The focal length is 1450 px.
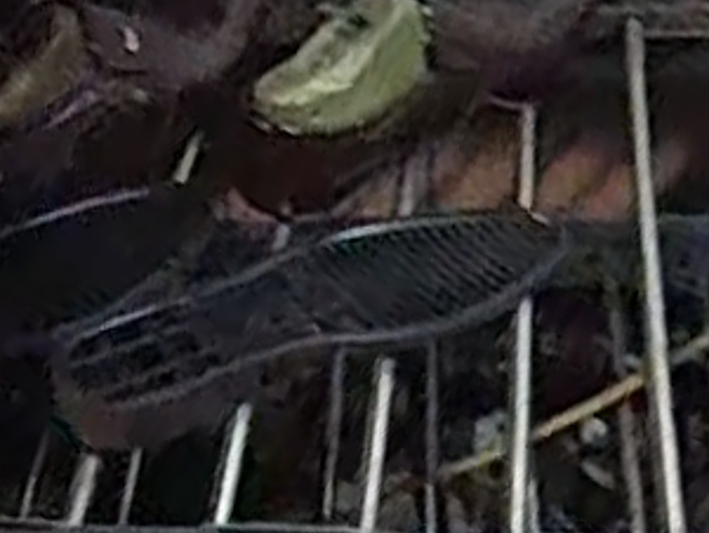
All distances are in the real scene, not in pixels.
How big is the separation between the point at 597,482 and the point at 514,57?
1.341ft

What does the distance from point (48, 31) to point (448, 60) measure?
220mm

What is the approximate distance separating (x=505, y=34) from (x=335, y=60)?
0.24 m

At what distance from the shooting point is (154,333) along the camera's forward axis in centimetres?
70.0

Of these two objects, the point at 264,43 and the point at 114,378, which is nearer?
the point at 114,378

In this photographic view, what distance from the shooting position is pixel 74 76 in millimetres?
801

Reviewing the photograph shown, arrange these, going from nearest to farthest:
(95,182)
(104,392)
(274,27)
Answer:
(104,392) → (95,182) → (274,27)

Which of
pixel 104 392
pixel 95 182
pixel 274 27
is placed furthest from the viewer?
pixel 274 27

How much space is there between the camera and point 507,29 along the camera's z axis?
97.4cm

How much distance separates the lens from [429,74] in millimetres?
777

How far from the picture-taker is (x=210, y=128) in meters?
0.82

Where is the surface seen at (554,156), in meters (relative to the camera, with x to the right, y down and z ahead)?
(0.142, -0.078, 1.034)

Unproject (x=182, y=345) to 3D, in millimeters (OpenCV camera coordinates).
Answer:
(-84, 38, 700)

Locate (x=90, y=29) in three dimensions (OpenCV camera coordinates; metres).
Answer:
(-0.147, -0.132, 0.803)

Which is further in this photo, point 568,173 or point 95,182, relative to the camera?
point 568,173

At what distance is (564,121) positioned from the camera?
1016 millimetres

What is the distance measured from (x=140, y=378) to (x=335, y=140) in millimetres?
177

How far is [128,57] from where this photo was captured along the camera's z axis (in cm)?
81.0

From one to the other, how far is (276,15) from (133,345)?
348mm

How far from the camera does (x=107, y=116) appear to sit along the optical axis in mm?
807

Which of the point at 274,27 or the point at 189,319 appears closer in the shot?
the point at 189,319

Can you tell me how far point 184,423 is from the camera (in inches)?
26.77

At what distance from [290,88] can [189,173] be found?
9.3cm
